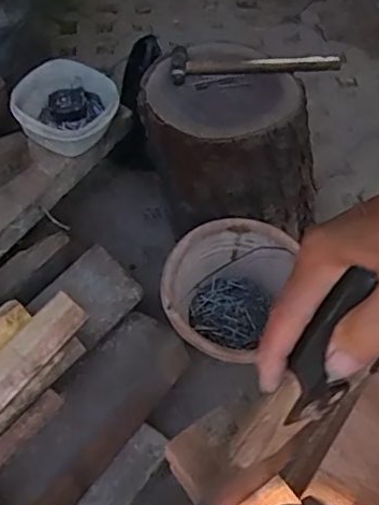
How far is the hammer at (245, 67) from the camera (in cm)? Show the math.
Edges: (170, 65), (342, 65)
Real size parallel to the image plane: about 29.4 cm
Apparent size = 342 - 170 = 172 px
Focal length: about 600 px
Depth = focal length * real size / apparent size = 600 * 29.4 / 172 = 102.6 cm
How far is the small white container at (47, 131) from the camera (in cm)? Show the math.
Edges: (20, 80), (107, 129)
Real size parallel to the image plane: about 17.6 cm
Apparent size = sqrt((107 - 20)^2 + (129 - 80)^2) = 100 px
Depth = focal length * real size / apparent size = 600 * 17.6 / 100 = 105.6 cm
